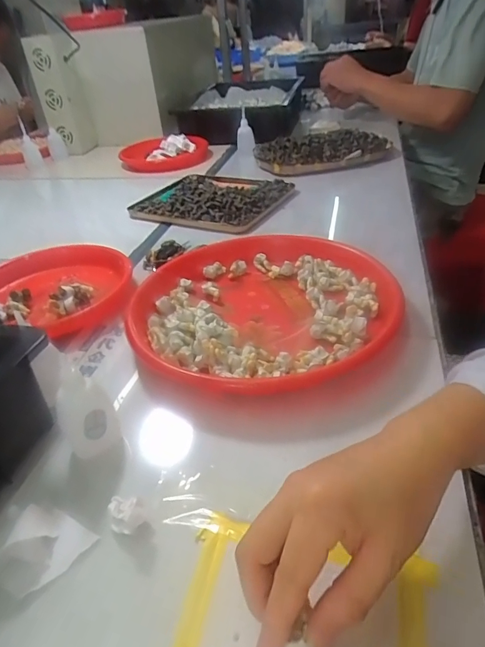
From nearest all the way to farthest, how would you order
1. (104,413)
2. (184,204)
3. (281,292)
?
(104,413)
(281,292)
(184,204)

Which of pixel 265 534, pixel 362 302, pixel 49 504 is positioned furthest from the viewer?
pixel 362 302

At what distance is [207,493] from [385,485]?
0.154 m

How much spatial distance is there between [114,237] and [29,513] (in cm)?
104.5

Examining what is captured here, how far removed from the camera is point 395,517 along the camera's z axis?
204mm

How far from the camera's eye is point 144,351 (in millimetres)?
416

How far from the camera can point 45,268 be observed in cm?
61.7

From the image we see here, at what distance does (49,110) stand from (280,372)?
1175 millimetres

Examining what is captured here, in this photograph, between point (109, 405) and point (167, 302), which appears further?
point (167, 302)

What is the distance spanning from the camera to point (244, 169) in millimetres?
1096

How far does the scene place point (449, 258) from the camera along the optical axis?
1317 millimetres

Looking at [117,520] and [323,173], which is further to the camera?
[323,173]

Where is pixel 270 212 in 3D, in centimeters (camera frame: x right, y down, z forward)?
(4.8, -19.0, 74.5)

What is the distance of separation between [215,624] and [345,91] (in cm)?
128.5

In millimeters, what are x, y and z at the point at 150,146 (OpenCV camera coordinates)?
(-243, -466, 1149)

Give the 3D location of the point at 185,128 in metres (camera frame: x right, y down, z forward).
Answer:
(-0.161, -0.548, 1.223)

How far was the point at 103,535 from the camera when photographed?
302 millimetres

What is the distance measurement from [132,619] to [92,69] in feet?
4.039

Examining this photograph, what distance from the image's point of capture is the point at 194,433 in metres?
0.366

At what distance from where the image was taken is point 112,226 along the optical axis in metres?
1.220

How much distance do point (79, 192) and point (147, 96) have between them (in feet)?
1.018

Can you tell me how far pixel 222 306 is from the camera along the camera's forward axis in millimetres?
519

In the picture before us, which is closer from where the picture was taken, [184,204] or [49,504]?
[49,504]
